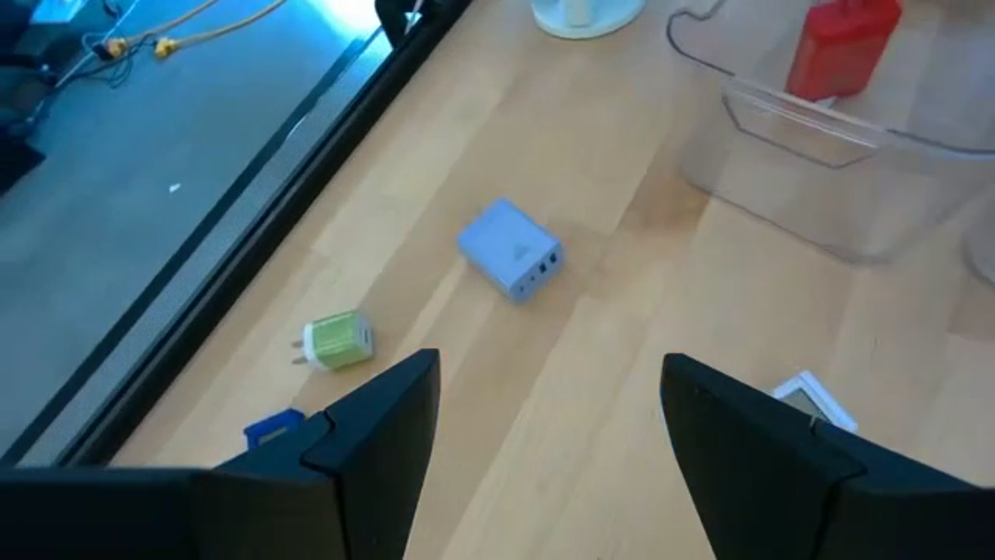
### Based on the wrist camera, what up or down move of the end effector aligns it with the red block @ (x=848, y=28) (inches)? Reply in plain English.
Offset is 3.9 inches up.

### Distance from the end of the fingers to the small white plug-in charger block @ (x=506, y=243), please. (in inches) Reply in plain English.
Something like 8.6 inches.

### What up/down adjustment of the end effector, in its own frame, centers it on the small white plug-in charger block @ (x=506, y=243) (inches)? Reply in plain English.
Go 1.2 inches down.

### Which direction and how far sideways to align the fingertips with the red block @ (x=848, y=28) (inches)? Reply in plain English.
It comes to 7.8 inches right.

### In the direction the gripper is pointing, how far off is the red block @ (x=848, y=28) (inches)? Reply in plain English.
9.5 inches along the approach axis.

